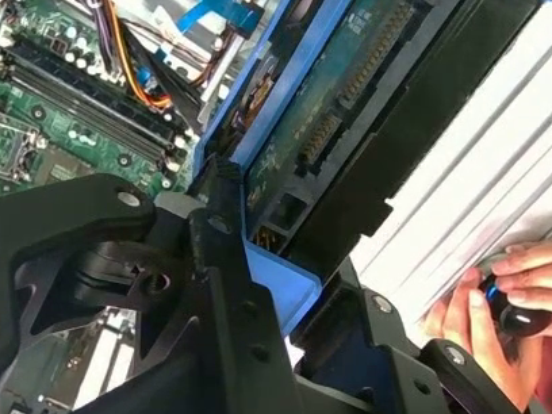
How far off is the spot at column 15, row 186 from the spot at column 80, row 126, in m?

Approx. 0.083m.

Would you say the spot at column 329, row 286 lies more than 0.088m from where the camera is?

Yes.

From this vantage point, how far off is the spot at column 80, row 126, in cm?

Approx. 41.9cm.

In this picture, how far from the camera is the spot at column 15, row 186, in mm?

Approx. 441mm.

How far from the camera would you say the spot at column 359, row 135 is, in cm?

Approx. 11.7cm.

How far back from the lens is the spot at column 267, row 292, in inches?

Approx. 3.8in.

